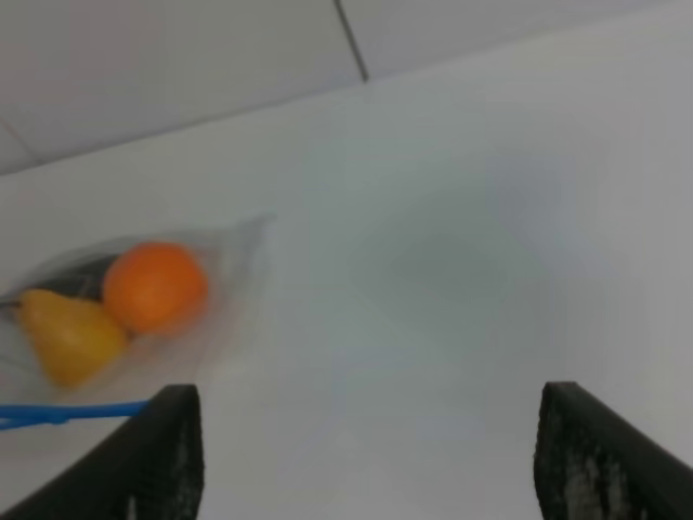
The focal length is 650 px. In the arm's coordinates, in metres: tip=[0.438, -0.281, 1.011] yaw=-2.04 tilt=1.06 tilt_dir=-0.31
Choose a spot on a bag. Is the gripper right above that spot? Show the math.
Bag: at (119, 315)
Spot straight below the gripper: below the image
Offset right in the image ≈ -0.247 m
Offset up in the image ≈ 0.218 m
Image right, in the arm's axes = (cos(yaw), sin(yaw)) = (cos(-2.04), sin(-2.04)) = (-0.452, -0.892)
Image up, in the arm's axes = (-sin(yaw), cos(yaw)) = (0.892, -0.452)
Move = offset right · image right + offset up · image up = -0.247 · (-0.452, -0.892) + 0.218 · (0.892, -0.452) = (0.306, 0.122) m
Target = tip + move = (0.438, -0.281) + (0.306, 0.122) = (0.744, -0.159) m
Distance to move = √(0.306² + 0.122²) = 0.329 m
Lined up (within 0.02 m)? 0.329 ≥ 0.02, so no
